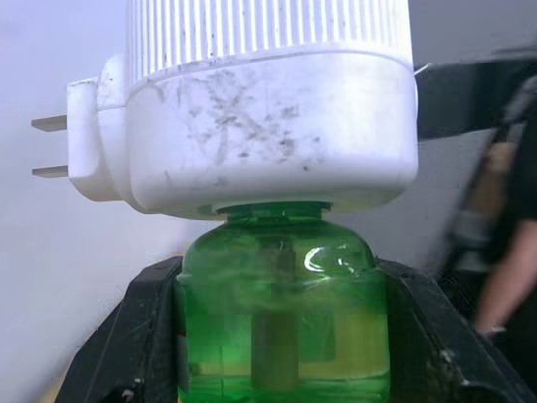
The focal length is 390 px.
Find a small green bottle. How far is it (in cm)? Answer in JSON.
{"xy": [282, 287], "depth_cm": 6.8}
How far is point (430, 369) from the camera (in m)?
0.06
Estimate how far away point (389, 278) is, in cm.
7.6
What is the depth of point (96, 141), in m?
0.07
